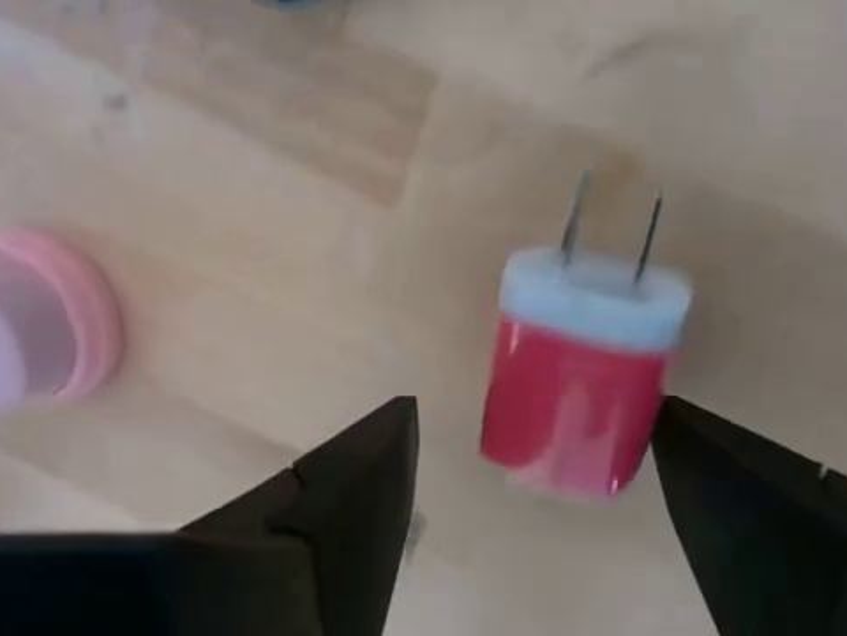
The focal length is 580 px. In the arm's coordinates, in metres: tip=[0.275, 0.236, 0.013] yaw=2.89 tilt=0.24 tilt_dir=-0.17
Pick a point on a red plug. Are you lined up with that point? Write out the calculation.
Red plug: at (584, 391)
Spot straight below the gripper: (534, 418)
Offset right in the picture ≈ 0.009 m
Offset up in the picture ≈ 0.014 m
Picture right, in the arm's axes = (cos(yaw), sin(yaw)) = (cos(2.89), sin(2.89)) = (-0.969, 0.249)
Picture up, in the arm's axes = (-sin(yaw), cos(yaw)) = (-0.249, -0.969)
Move = offset right * picture right + offset up * picture up = 0.009 * (-0.969, 0.249) + 0.014 * (-0.249, -0.969) = (-0.012, -0.011) m
Goal = tip + move = (0.275, 0.236) + (-0.012, -0.011) = (0.263, 0.225) m
Length of the move = sqrt((-0.012)^2 + (-0.011)^2) = 0.016 m
Lined up (within 0.02 m)? 0.016 < 0.02, so yes
